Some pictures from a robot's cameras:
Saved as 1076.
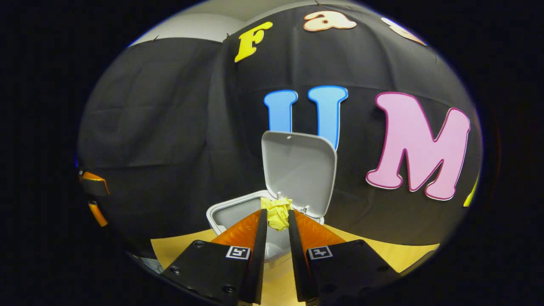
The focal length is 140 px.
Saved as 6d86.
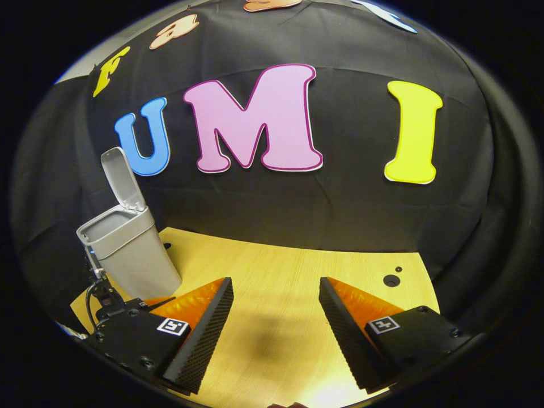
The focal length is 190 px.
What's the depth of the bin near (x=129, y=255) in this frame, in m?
0.316 m
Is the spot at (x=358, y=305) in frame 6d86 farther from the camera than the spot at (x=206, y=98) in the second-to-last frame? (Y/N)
N
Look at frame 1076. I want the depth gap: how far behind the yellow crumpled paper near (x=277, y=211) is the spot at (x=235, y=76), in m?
0.439 m
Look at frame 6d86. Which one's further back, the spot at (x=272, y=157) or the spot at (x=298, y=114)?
The spot at (x=272, y=157)
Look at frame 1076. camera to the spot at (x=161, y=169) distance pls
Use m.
0.623 m
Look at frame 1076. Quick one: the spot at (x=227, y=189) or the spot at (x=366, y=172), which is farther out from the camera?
The spot at (x=227, y=189)
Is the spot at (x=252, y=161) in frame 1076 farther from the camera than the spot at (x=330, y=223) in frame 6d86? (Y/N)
Y
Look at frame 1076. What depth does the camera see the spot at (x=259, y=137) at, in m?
0.580 m
